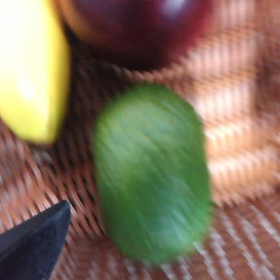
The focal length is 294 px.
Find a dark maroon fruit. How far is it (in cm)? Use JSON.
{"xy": [138, 13], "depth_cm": 10.6}
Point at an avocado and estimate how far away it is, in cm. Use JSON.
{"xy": [151, 175], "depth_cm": 11.8}
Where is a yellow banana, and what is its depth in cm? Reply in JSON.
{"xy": [21, 65], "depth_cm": 12.0}
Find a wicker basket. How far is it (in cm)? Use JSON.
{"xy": [260, 109], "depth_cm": 18.4}
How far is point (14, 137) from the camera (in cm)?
15.1
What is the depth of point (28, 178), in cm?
15.9
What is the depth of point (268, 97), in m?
0.18
